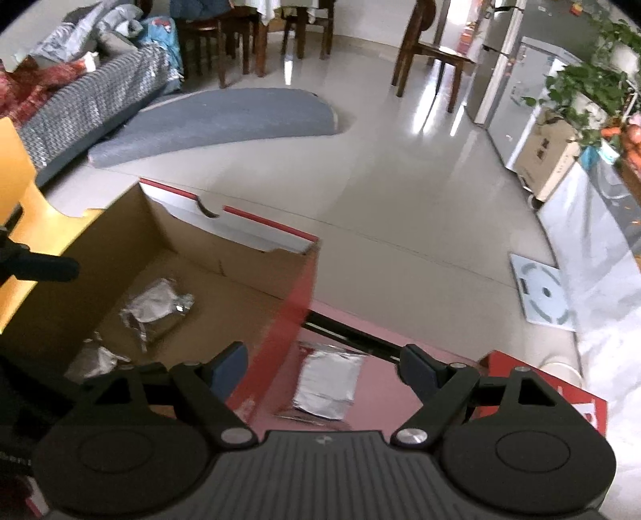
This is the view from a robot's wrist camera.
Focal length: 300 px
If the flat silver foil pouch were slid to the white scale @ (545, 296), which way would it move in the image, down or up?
up
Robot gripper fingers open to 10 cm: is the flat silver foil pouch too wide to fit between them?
nope
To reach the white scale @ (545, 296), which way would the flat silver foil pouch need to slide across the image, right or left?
right
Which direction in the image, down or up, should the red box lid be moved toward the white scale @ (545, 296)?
up
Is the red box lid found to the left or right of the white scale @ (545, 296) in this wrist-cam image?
left
